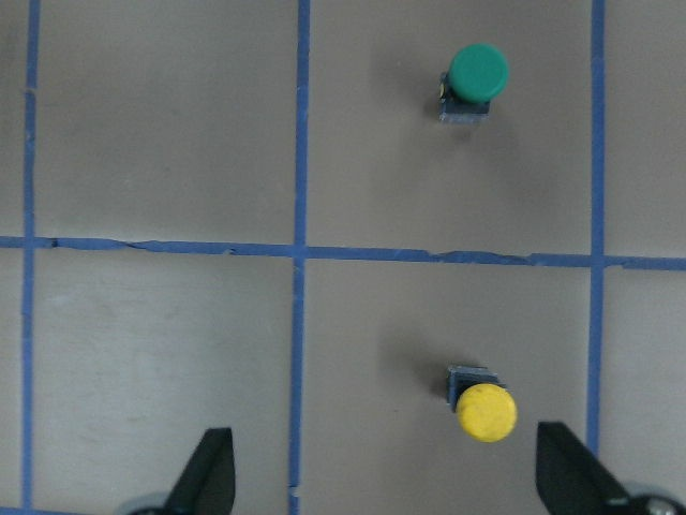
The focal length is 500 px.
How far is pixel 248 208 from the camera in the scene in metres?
0.421

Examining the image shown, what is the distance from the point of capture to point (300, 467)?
420mm

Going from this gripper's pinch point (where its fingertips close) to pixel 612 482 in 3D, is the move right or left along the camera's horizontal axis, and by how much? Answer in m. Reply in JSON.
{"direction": "right", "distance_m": 0.048}

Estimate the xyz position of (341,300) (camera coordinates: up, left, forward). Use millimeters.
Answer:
(-36, 3, 416)

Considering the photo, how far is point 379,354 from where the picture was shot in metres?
0.413

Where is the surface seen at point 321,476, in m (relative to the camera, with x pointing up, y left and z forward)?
(-0.184, 0.020, 0.419)

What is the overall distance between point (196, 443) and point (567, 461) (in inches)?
14.59

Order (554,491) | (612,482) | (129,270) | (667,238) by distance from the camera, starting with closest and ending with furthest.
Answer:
(612,482) → (554,491) → (667,238) → (129,270)

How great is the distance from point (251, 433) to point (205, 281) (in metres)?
0.135

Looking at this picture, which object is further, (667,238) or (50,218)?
(50,218)

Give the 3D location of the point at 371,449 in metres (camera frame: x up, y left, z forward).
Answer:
(-0.159, -0.022, 0.415)

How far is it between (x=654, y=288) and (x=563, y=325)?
0.250 ft

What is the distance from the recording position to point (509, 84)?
40.1 centimetres

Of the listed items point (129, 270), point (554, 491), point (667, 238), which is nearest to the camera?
point (554, 491)

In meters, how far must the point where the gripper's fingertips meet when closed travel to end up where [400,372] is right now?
0.257

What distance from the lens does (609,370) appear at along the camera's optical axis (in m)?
0.397

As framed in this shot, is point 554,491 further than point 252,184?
No

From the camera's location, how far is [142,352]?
430 millimetres

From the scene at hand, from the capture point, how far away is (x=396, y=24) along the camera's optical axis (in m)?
0.409

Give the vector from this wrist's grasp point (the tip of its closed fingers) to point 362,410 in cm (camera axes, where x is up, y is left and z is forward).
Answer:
(-6.9, -0.3, 25.5)

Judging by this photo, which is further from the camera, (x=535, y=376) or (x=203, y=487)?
(x=535, y=376)

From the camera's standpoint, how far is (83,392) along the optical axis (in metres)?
0.435

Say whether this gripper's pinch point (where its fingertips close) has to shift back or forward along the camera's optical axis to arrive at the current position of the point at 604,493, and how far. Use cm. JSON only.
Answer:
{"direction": "back", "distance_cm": 5.1}

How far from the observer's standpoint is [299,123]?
0.417 m

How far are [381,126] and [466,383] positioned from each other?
0.216 m

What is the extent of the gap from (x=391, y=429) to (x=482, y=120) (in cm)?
26.4

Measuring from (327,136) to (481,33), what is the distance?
0.490 ft
